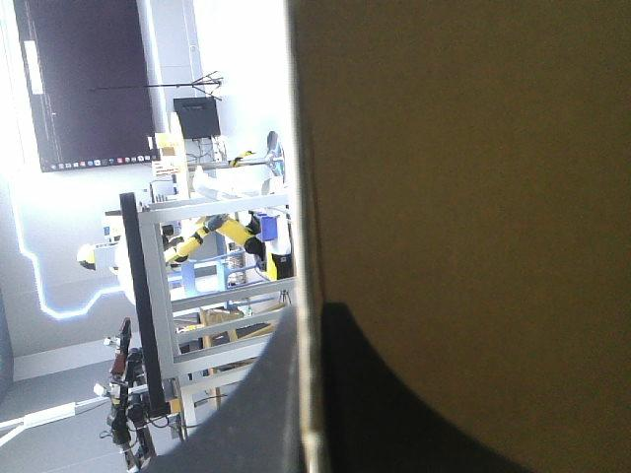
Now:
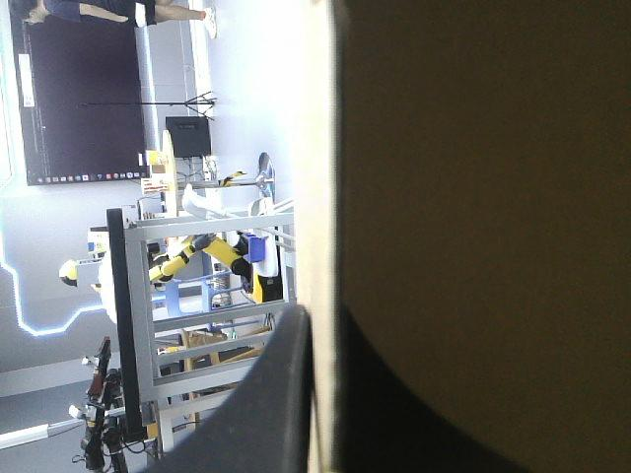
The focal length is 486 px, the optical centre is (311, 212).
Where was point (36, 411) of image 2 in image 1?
[63, 390]
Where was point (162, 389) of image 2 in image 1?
[182, 366]
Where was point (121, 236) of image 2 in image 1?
[135, 220]
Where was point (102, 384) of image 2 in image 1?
[124, 363]
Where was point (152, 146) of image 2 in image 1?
[161, 128]
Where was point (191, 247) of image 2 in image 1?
[205, 228]
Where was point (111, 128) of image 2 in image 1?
[120, 112]
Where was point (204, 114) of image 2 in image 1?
[211, 95]
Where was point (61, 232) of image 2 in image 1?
[77, 217]
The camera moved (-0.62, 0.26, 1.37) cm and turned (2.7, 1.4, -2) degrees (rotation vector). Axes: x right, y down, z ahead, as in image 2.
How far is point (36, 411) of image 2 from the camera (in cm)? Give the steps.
Match in image 1: (63, 390)
Lens distortion: small
Corrected for the turn = (63, 390) rotated by (-2.7, -1.4, 2) degrees = (36, 410)
Shift in y = 410 - 411 = -1 px, too small to triangulate
Depth by eye ~ 461.8 cm
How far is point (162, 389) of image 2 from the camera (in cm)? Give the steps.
Match in image 1: (182, 366)
Lens distortion: small
Corrected for the turn = (182, 366) rotated by (-2.7, -1.4, 2) degrees = (161, 388)
Shift in x = 161 - 162 = -1 px, too small to triangulate
Depth by eye ~ 185.0 cm
